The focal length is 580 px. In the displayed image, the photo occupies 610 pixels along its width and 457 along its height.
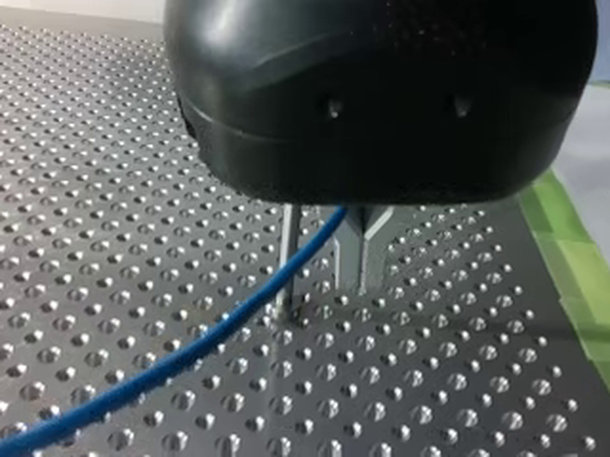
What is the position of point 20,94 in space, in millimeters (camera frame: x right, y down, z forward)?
(-225, -106, 468)

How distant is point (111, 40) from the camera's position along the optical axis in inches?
23.36

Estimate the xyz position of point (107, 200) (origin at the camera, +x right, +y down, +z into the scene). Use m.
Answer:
(-0.119, -0.017, 0.354)

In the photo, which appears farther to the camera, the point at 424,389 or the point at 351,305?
the point at 351,305

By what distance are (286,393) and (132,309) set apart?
0.288 feet

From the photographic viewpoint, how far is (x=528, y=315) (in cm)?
30.8

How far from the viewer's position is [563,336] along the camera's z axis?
0.29m

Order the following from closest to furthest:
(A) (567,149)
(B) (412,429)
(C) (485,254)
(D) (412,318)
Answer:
(B) (412,429) → (D) (412,318) → (C) (485,254) → (A) (567,149)

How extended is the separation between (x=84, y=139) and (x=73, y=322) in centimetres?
18.6

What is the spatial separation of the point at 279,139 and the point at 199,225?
271 millimetres

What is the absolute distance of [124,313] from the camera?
276 millimetres

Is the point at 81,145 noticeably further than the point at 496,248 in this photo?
Yes

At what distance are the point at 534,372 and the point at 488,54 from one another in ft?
0.77

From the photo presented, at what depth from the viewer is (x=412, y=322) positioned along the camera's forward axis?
29.1 cm

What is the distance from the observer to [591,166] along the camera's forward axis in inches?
18.88

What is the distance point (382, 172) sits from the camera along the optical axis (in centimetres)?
8.5

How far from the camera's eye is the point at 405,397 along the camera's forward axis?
0.25 metres

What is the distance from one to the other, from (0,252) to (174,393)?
13.7cm

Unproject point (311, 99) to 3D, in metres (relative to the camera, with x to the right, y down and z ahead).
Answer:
(0.001, -0.017, 0.077)

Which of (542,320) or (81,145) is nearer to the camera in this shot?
(542,320)

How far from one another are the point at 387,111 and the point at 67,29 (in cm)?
61.7

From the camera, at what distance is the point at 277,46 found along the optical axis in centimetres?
7.4

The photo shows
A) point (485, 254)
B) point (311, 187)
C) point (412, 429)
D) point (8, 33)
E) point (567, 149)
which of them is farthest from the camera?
point (8, 33)
